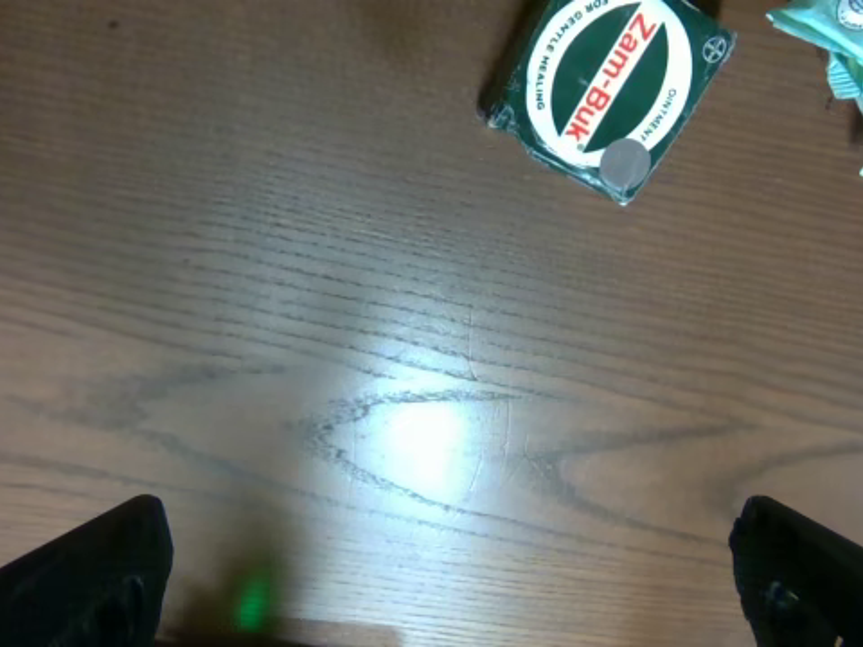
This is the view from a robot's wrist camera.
* **claw alignment to the green Zam-Buk tin @ (599,90):** 5.1cm right / 5.7cm up.
* **sensor-to-green Zam-Buk tin @ (599,90) distance:** 19.1cm.
